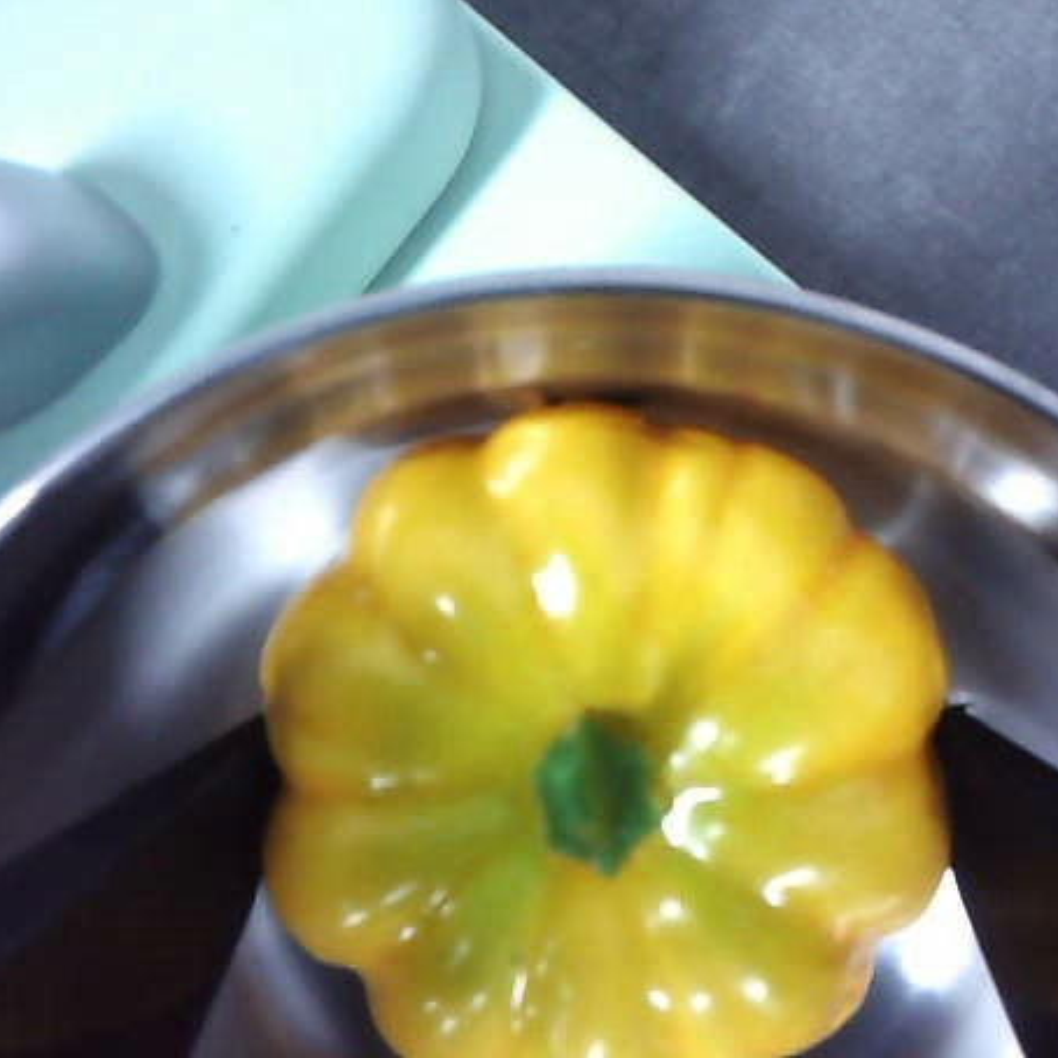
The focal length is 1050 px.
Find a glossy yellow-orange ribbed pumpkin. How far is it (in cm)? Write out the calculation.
Pixel: (609, 837)
Edge pixels: (271, 731), (928, 731)
Size in pixels = 928 - 271 = 657 px
Real size: about 6.2 cm
Distance = focal length * real size / size in pixels = 1050 * 6.2 / 657 = 9.9 cm
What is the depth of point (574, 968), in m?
0.091
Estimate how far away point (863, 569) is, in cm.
10.1
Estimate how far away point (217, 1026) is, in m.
0.141
